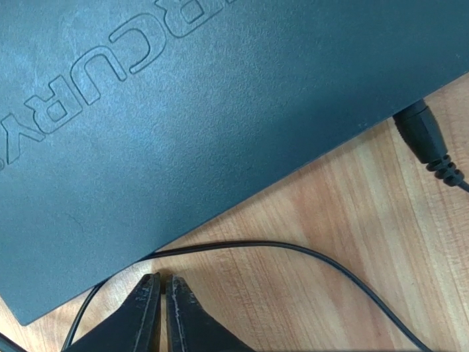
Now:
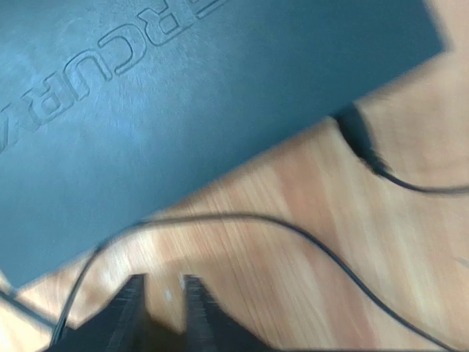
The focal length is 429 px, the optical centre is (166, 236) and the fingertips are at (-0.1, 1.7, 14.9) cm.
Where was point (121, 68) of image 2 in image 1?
[137, 66]
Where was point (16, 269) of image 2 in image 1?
[22, 301]
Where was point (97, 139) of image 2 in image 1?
[110, 150]
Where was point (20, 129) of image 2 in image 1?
[22, 142]
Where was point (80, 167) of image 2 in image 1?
[93, 183]
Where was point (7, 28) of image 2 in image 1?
[4, 25]
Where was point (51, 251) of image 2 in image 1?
[62, 280]
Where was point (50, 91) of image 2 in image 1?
[55, 96]
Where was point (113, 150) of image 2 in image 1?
[130, 162]
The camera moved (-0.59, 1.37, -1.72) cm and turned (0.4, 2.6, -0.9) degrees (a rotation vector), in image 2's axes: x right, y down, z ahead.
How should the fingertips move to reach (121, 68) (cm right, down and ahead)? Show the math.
In image 1: (137, 66)
Lens distortion: small
With the camera's turn undone = (137, 66) rotated by (-0.4, -2.6, 0.9) degrees = (120, 68)
Shift in x = 120 − 121 = -1 px, too small to triangulate
Depth ≈ 13.0 cm
Right of the camera = (x − centre x) × depth / focal length = (121 − 166) × 13.0 / 429 = -1.4 cm
Down from the camera = (y − centre y) × depth / focal length = (68 − 236) × 13.0 / 429 = -5.1 cm
Offset = (right, down, depth) − fingertips = (-1.4, -5.1, 13.0) − (-0.1, 1.7, 14.9) = (-1.3, -6.8, -1.9) cm
Is that point where the fingertips would close? no
